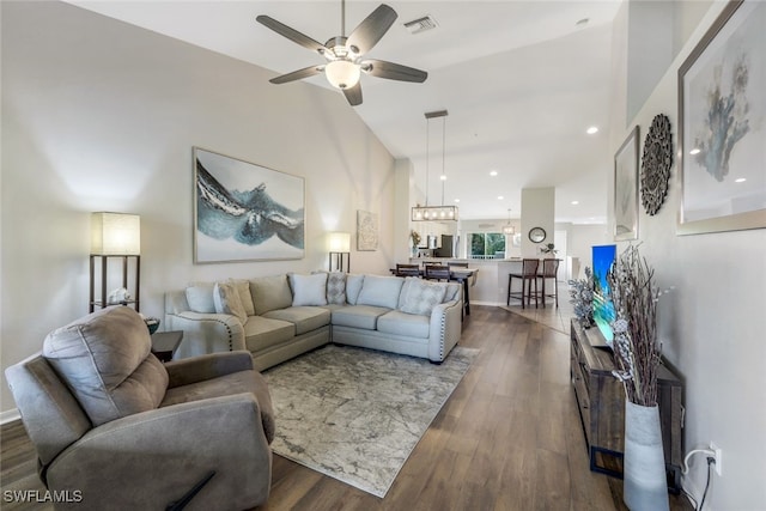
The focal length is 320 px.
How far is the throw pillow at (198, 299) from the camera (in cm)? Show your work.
Opposite edges: (200, 282), (200, 312)
Physical size: about 30.0 cm
Size in pixels = 312 - 282 = 30 px
Distance = focal length * physical size / size in pixels = 320 * 30.0 / 30 = 320.0 cm
